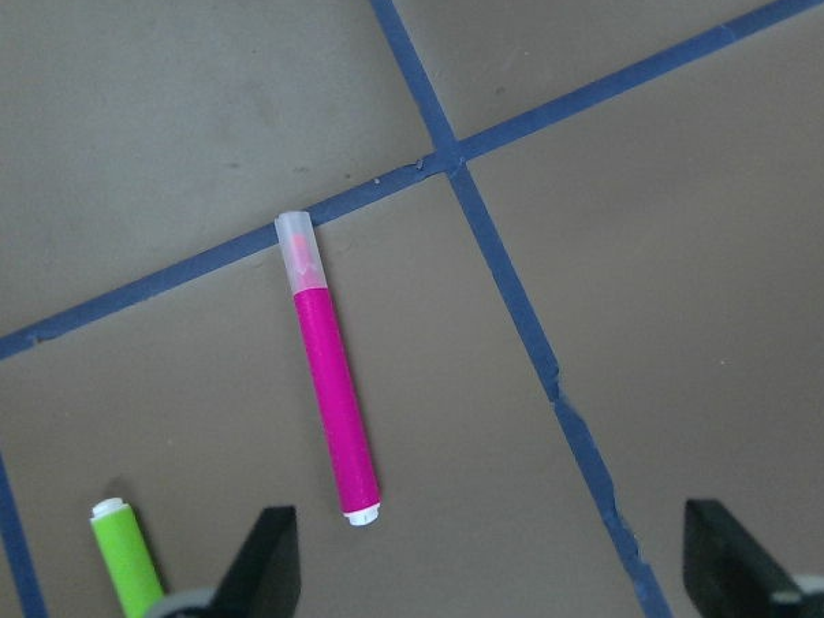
gripper close to the green pen at (126, 558): should it move right or left to back off?
[1] right
[2] left
Answer: [1] right
Which horizontal direction does the green pen at (126, 558) take toward the pink pen at (330, 387) in this image, right or left?
[1] left
[2] right
Answer: [2] right
As seen in the frame, should the pink pen at (330, 387) be carried up or down to reach the green pen at (126, 558)?
[1] up
[2] down
Answer: [2] down
